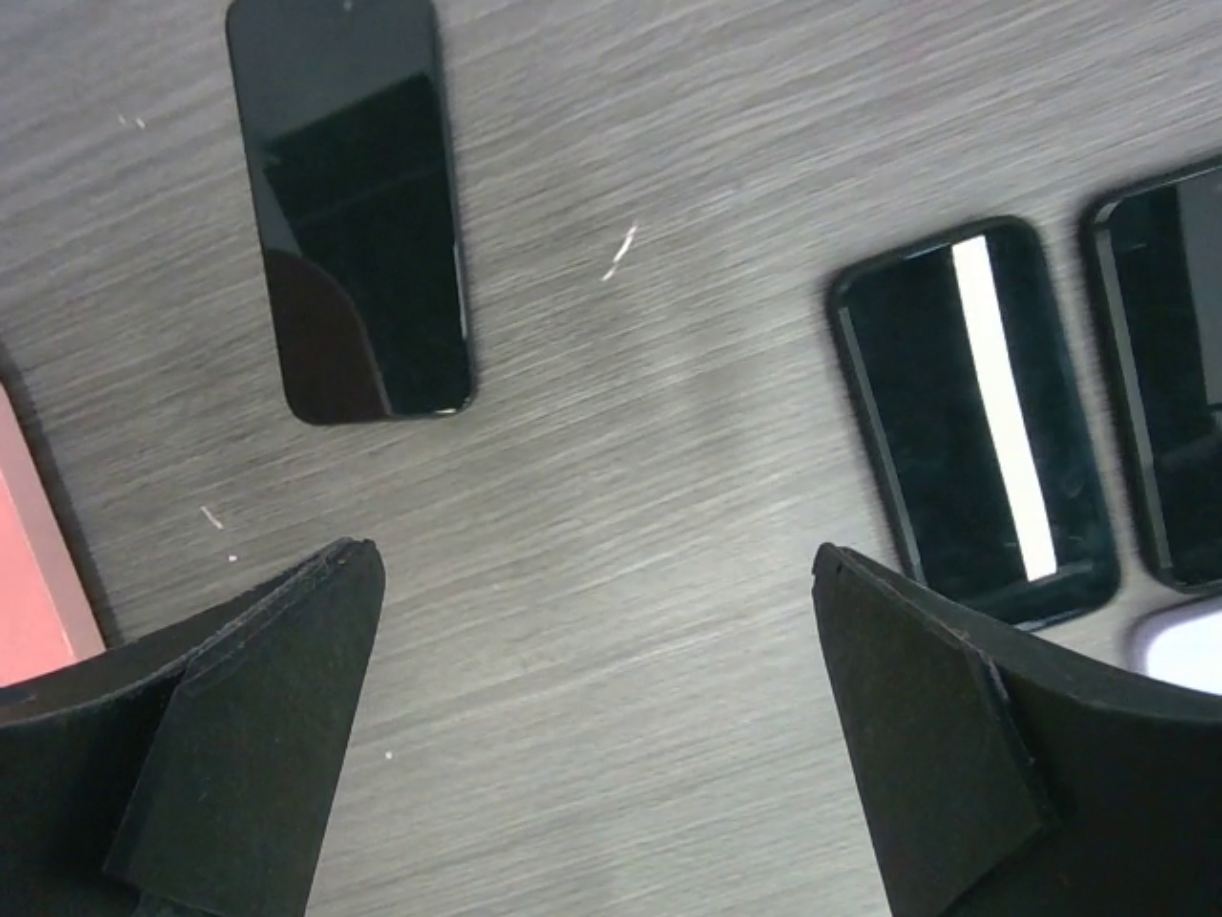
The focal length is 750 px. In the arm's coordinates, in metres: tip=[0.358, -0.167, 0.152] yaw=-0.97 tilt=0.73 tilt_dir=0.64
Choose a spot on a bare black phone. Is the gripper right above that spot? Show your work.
Bare black phone: pixel (1152, 234)
Spot straight below the gripper: (610, 458)
Error right in the picture ≈ 0.184 m
Error up in the picture ≈ 0.081 m
Picture right, in the arm's axes = (cos(yaw), sin(yaw)) = (cos(-0.97), sin(-0.97)) = (0.565, -0.825)
Picture up, in the arm's axes = (-sin(yaw), cos(yaw)) = (0.825, 0.565)
Move = error right × picture right + error up × picture up = 0.184 × (0.565, -0.825) + 0.081 × (0.825, 0.565) = (0.171, -0.106) m
Goal = tip + move = (0.358, -0.167) + (0.171, -0.106) = (0.529, -0.273) m
Distance to move = √(0.171² + (-0.106)²) = 0.201 m
Lined up (within 0.02 m)? 0.201 ≥ 0.02, so no
